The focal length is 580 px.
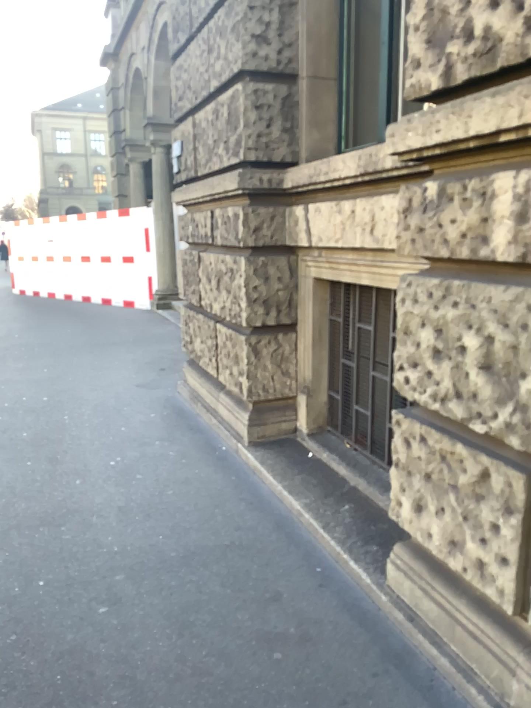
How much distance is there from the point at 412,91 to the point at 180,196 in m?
3.03

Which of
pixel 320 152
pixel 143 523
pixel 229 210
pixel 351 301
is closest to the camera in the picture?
pixel 143 523

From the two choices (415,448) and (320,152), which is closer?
(415,448)

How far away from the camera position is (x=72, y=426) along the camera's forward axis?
4.53 m

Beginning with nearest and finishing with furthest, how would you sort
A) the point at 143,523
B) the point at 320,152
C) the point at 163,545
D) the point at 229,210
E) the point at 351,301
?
the point at 163,545 < the point at 143,523 < the point at 351,301 < the point at 320,152 < the point at 229,210

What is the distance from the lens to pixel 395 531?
270 cm

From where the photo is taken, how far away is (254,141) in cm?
357

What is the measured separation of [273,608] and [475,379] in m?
1.26

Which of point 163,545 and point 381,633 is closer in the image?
point 381,633

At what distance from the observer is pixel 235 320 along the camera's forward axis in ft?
12.8

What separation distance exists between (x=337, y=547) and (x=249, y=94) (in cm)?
267

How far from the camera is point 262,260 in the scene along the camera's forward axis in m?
3.73

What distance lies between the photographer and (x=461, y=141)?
1.68 m

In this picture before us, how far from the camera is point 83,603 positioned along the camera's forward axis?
2.40 m

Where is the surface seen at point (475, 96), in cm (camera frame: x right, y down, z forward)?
(59, -69, 161)

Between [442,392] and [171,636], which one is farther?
[171,636]

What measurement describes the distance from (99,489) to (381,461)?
1670mm

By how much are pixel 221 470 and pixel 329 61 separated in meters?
2.62

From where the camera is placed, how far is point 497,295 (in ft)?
5.36

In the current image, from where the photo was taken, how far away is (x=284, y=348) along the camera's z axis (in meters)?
3.79

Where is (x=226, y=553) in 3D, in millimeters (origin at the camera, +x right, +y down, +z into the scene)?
(-177, 974, 2723)

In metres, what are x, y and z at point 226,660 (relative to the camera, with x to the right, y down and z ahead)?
(-0.13, 1.11, 2.04)

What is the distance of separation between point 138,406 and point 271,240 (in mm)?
2059
